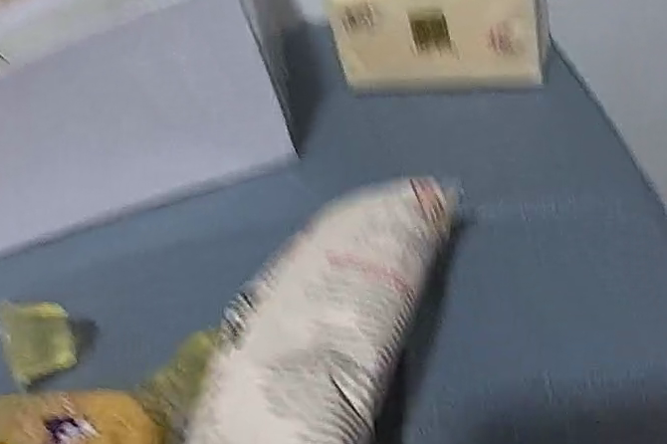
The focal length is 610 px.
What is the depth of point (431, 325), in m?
0.245
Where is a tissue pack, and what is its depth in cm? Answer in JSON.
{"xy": [414, 18], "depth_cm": 34.7}
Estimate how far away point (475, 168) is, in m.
0.310
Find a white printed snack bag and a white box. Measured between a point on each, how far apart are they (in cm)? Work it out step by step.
White printed snack bag: pixel (310, 341), depth ≈ 18.3 cm
White box: pixel (39, 129), depth ≈ 33.0 cm
Difference in the image plane ≈ 19.1 cm
Depth difference = 33.0 − 18.3 = 14.7 cm
Distance = √(difference in the image plane² + depth difference²) = √(19.1² + 14.7²) = 24.1 cm
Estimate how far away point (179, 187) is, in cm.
36.9
